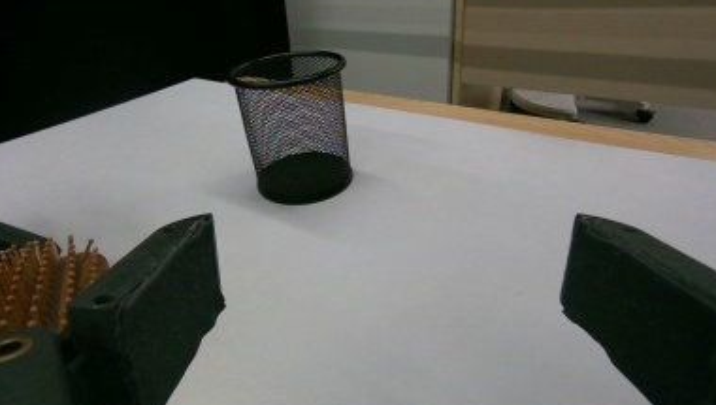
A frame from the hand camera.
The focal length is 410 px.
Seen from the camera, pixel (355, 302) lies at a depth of 23.2 cm.
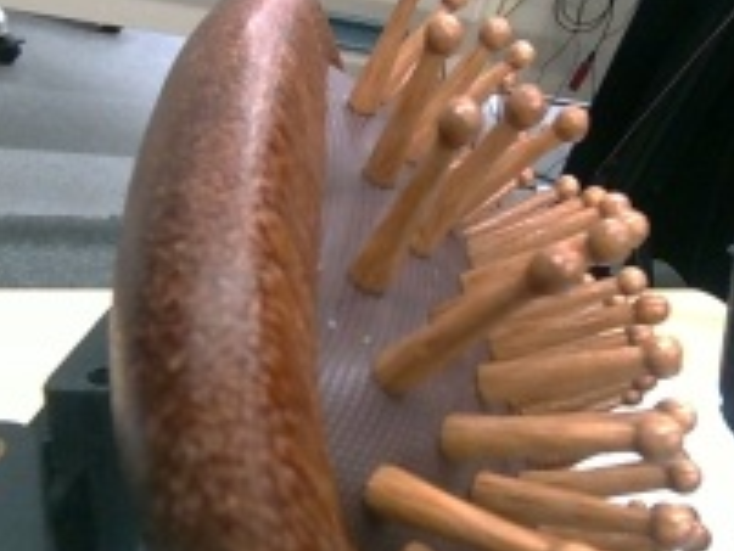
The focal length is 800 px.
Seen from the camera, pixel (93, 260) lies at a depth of 133.2 cm.
